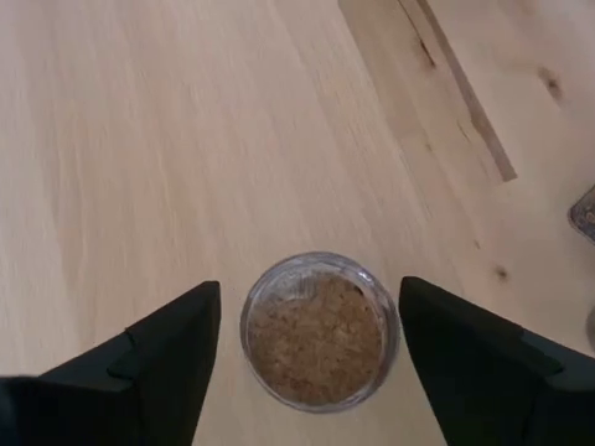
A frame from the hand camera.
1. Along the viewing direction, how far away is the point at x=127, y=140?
17.2 centimetres
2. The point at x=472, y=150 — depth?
29.8 centimetres
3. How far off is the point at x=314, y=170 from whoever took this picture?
15.8 centimetres
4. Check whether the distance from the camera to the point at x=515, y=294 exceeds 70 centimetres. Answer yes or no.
no
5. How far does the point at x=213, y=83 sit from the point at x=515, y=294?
23.7 centimetres
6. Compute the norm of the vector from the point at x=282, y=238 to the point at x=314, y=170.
2.9 centimetres
